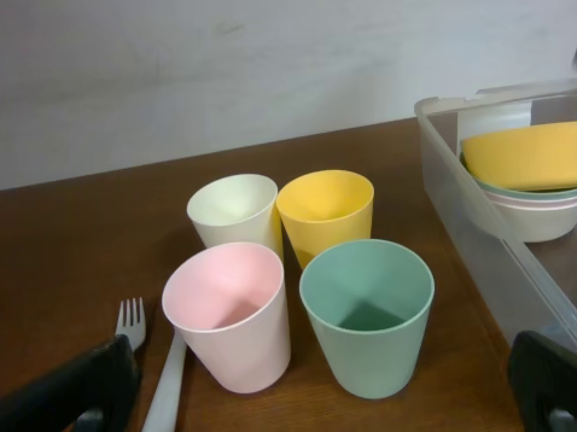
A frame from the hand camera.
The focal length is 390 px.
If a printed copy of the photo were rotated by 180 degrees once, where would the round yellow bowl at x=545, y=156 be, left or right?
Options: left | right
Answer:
left
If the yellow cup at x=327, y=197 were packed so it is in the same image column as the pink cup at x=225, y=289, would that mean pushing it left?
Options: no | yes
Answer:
yes
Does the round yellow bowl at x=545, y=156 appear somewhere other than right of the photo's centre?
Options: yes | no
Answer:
no
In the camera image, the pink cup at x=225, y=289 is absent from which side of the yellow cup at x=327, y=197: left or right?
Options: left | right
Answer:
right
